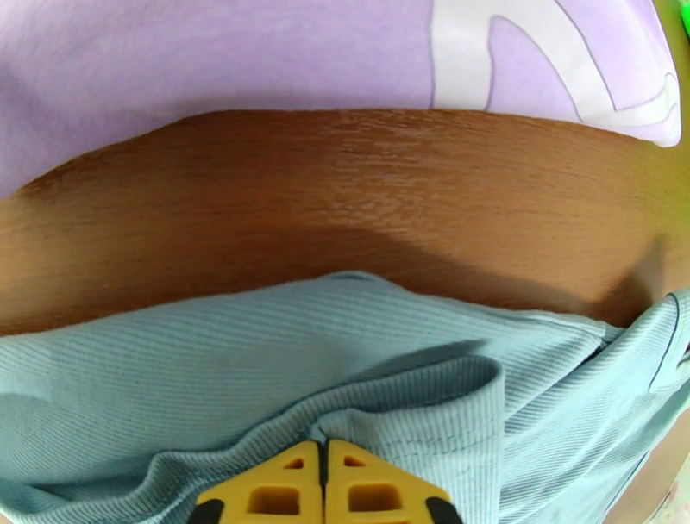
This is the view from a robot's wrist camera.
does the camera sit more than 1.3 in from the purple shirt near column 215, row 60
yes
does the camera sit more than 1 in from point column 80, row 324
yes
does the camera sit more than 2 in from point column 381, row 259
yes
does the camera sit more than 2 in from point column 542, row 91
yes
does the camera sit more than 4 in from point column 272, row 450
no
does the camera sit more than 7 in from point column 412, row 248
no
